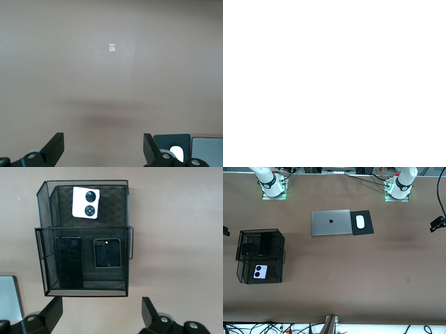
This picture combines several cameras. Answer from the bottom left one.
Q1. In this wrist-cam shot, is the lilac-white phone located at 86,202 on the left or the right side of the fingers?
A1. I'd say left.

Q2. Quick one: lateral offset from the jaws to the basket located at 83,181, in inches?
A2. 3.2 inches to the left, approximately.

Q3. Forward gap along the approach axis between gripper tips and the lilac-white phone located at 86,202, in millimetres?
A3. The lilac-white phone located at 86,202: 254 millimetres.

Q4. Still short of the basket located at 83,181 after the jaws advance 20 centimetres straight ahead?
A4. Yes.

